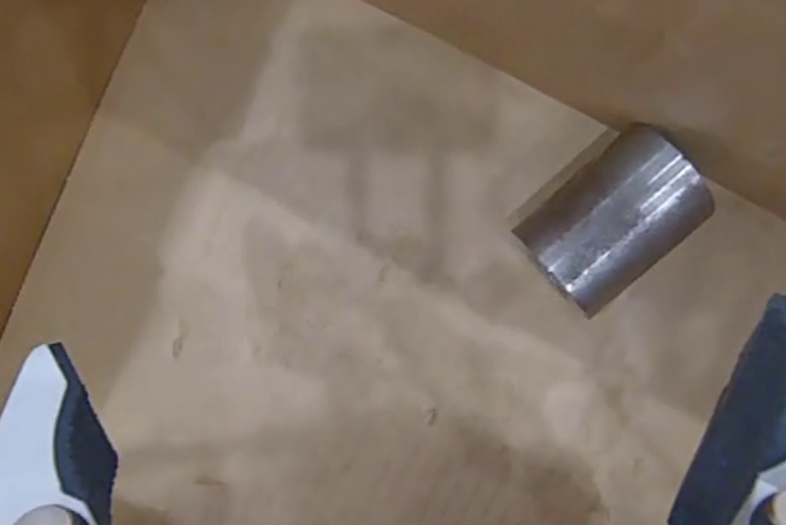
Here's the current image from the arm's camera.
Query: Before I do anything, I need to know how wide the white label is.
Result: no white label in view
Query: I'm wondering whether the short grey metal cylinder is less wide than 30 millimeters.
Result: nope
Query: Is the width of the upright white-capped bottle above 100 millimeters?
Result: upright white-capped bottle not found
